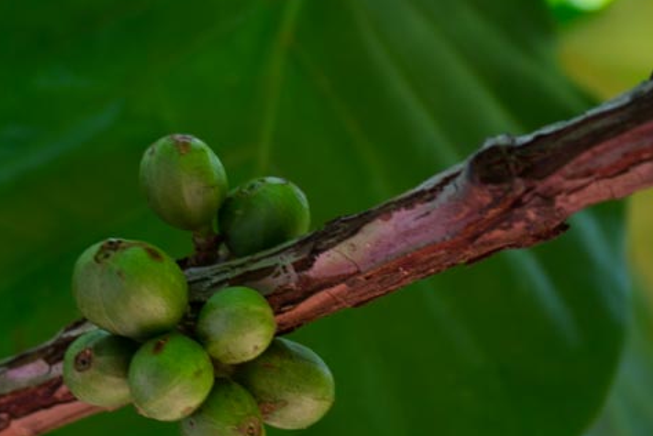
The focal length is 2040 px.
Of the green coffee cherry located at (130, 289) and point (21, 157), the one in front from the camera's view is the green coffee cherry located at (130, 289).
The estimated depth of the cluster of coffee cherries located at (225, 330) from the camera is 26.5 cm.
In this image, the depth of point (37, 71) is roughly 36.5 cm.
The distance separating the green coffee cherry located at (130, 289) and the cluster of coffee cherries located at (225, 330) is roughly 1.4 cm.
The distance of point (535, 163) from point (226, 214) is about 4.5 cm.
The scene depth at point (226, 214) is 28.4 cm.
